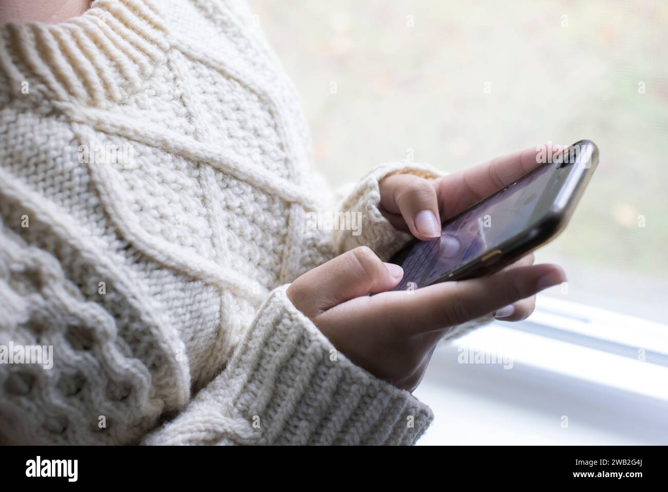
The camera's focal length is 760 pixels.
The distance from the camera to the smartphone near <501, 222> is 14.8 inches.
